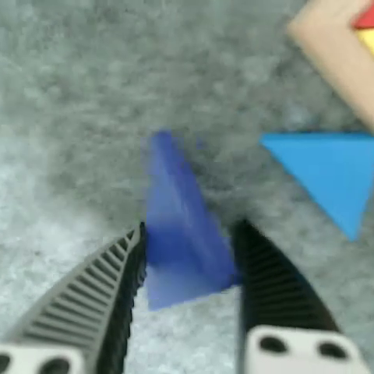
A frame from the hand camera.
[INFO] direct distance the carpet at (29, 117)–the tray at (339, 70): 0.080 m
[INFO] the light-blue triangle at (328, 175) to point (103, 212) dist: 0.065 m
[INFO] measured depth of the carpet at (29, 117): 0.094 m
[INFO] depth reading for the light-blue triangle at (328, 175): 0.099 m
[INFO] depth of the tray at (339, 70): 0.087 m
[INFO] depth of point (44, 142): 0.097 m
